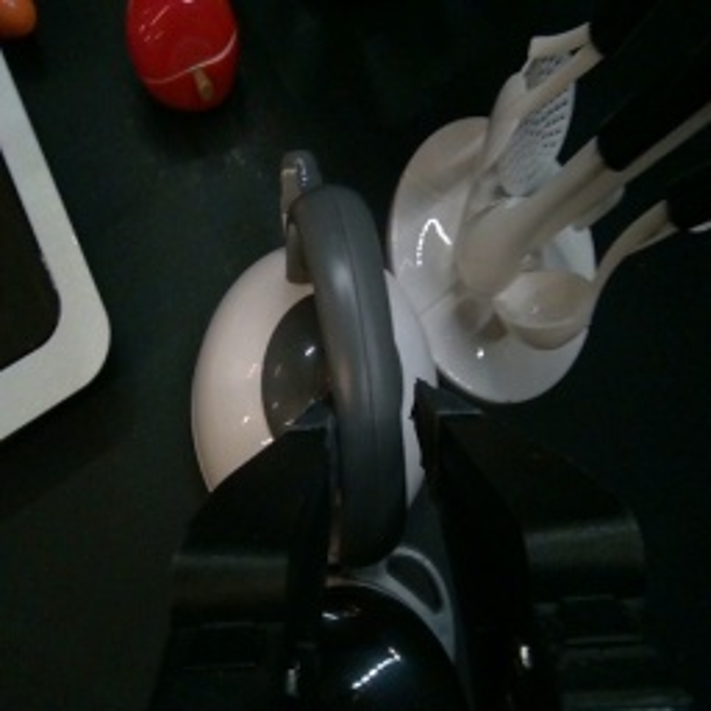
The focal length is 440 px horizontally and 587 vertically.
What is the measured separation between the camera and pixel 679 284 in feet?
0.99

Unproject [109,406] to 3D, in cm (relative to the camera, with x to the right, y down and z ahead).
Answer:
(-12.1, 2.0, 21.2)

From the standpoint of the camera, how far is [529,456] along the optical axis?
3.64 inches

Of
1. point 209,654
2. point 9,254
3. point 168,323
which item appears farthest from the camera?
point 168,323

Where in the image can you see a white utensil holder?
[504,265]

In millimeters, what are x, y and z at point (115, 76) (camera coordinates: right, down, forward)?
(-130, -111, 231)

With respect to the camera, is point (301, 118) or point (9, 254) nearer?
point (9, 254)

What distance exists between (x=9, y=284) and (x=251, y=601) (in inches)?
7.01

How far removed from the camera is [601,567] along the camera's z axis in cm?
7.0

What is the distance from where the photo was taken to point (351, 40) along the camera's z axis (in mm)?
262

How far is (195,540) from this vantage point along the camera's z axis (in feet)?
0.24

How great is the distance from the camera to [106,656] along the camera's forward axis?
0.20 m

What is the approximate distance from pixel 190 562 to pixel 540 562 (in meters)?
0.06

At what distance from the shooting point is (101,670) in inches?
7.69

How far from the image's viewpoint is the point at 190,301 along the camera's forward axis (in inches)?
8.90

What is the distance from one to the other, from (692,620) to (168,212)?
0.35m

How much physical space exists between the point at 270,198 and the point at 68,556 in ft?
0.54

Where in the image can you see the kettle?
(312, 390)

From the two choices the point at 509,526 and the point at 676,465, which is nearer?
the point at 509,526
